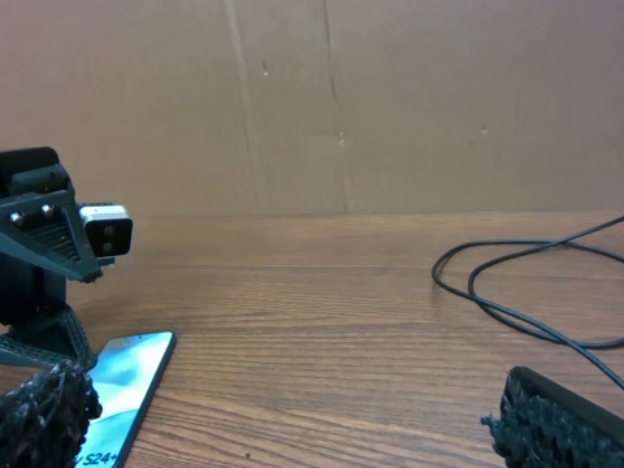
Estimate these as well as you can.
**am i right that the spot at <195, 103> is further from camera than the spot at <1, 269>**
yes

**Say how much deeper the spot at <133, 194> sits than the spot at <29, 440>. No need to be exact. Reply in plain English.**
The depth of the spot at <133, 194> minus the depth of the spot at <29, 440> comes out to 70 centimetres.

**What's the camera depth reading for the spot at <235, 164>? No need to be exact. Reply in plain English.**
The spot at <235, 164> lies at roughly 69 centimetres from the camera.

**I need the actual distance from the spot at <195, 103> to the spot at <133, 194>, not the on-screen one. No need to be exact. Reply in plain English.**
From the spot at <195, 103> to the spot at <133, 194> it is 23 centimetres.

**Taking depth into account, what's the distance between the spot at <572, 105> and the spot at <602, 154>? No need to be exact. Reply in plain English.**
The direct distance between the spot at <572, 105> and the spot at <602, 154> works out to 7 centimetres.

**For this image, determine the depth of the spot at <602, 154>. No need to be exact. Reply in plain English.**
The spot at <602, 154> sits 53 centimetres from the camera.

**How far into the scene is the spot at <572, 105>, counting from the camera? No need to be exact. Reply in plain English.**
From where the picture was taken, the spot at <572, 105> is about 52 centimetres away.

